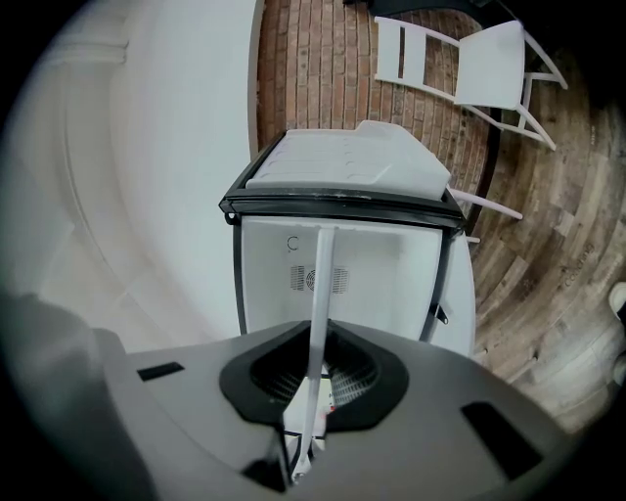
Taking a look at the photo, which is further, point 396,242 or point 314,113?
point 314,113

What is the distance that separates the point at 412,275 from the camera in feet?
1.113

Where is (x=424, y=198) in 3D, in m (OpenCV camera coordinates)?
(0.190, -0.089, 0.218)

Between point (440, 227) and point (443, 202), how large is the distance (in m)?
0.058

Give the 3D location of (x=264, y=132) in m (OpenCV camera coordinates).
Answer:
(-0.270, -0.617, 0.645)

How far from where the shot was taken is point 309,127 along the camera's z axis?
24.50 inches

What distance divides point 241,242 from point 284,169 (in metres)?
0.174

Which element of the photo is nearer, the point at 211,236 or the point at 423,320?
the point at 423,320

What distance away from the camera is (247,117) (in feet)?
1.665

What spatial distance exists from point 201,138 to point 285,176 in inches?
30.60

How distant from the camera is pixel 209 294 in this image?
1280 mm

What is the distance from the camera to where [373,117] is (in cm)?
55.0

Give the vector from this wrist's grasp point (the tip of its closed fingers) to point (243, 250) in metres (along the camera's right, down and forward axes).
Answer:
(-0.144, -0.048, 0.183)

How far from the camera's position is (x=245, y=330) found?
0.310 m

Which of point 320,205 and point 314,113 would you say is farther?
point 314,113

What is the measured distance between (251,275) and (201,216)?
82.8cm

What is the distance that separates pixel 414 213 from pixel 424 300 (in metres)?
0.196

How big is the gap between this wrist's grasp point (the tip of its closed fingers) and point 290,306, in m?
0.447

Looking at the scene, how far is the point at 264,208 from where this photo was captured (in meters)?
0.243

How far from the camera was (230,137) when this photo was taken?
557 millimetres

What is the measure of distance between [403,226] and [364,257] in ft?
0.732

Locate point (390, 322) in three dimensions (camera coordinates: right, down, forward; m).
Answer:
(0.244, 0.239, 0.421)

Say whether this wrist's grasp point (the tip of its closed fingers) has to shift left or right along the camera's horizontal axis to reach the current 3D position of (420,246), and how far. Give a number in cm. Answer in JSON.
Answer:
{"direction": "right", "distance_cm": 25.5}

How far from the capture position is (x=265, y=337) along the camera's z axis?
76mm

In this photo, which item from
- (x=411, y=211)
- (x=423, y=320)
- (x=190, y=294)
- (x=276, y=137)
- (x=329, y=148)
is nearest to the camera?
(x=411, y=211)

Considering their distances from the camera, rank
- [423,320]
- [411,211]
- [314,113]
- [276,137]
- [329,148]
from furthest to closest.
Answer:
[314,113] → [276,137] → [329,148] → [423,320] → [411,211]

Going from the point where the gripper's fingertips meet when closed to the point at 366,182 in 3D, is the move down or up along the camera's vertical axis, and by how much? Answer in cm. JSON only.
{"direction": "up", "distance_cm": 16.0}
